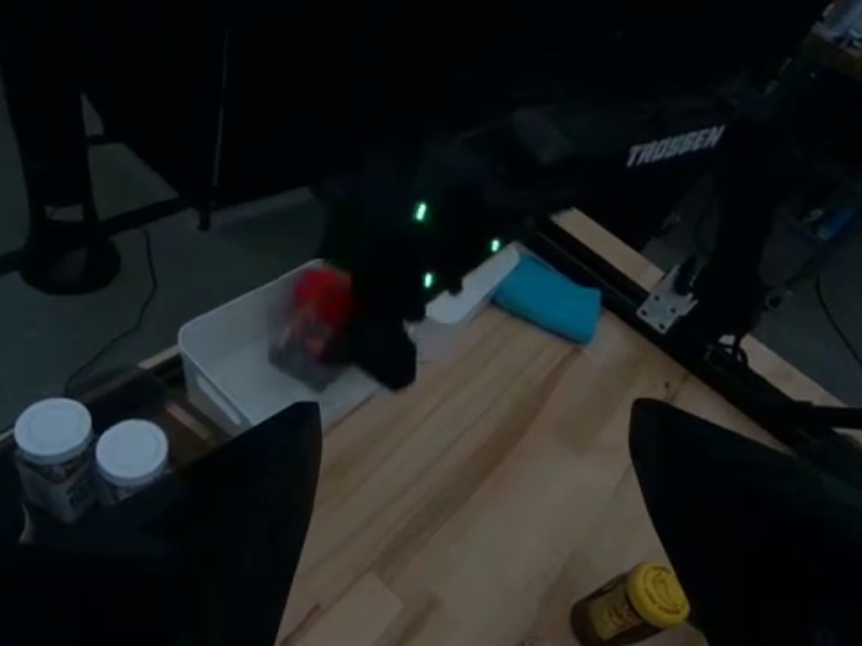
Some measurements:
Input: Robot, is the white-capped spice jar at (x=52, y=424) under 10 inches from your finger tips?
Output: No.
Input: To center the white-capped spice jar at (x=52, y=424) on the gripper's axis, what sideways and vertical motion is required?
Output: Left: 10.3 inches and down: 5.4 inches.
